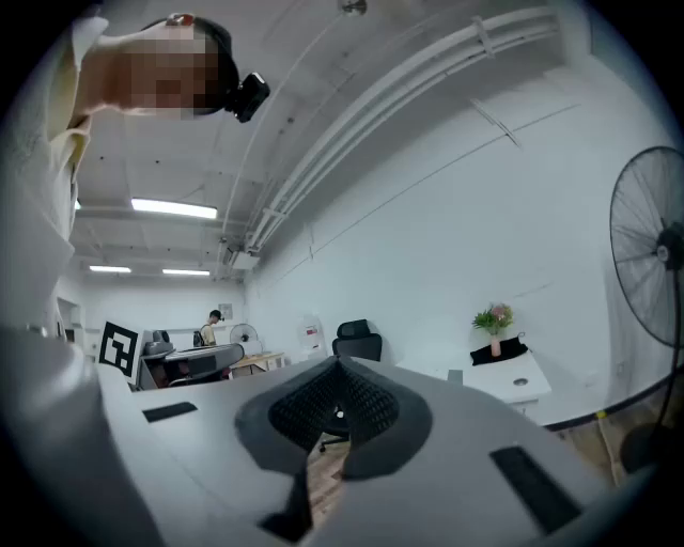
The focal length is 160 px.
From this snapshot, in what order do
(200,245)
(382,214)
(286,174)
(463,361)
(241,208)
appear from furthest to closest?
(200,245)
(241,208)
(286,174)
(382,214)
(463,361)

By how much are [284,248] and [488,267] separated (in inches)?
114.95

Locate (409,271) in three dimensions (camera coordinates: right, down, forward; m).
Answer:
(0.551, -0.032, 1.251)

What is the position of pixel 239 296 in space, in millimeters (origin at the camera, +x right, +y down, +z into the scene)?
(-3486, 707, 4977)

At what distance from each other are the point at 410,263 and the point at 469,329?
659 mm

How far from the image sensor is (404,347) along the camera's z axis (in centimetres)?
123.4

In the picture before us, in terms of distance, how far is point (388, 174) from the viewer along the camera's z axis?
1410 millimetres

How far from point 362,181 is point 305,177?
0.648 meters

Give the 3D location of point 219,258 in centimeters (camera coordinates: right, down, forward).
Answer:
(-295.6, -43.3, 335.5)

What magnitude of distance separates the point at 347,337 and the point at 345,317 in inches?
9.85

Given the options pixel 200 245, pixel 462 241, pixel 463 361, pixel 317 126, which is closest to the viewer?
pixel 463 361

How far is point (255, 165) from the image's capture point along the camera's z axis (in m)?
2.017

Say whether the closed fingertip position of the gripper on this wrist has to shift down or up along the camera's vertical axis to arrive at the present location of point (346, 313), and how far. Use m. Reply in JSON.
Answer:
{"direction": "down", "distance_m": 0.355}

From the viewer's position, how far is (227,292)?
4.707 m

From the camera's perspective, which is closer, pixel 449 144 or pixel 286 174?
pixel 449 144

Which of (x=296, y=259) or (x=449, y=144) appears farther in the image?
(x=296, y=259)

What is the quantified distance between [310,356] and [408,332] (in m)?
1.159

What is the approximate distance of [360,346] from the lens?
141.4 centimetres

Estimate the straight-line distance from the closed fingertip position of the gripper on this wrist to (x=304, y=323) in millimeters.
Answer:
1948

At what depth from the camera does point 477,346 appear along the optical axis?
0.850m

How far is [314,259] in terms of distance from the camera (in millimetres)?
2176

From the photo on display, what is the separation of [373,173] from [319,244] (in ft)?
3.602

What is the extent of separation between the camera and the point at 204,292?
4206 mm

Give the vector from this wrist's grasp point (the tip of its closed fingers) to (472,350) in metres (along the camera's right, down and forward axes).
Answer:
(0.903, 0.461, 0.760)

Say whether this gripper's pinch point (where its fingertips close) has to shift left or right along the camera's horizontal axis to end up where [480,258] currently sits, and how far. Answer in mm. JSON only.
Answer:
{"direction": "right", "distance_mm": 931}

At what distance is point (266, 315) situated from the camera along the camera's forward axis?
3.465 meters

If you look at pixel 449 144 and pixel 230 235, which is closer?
pixel 449 144
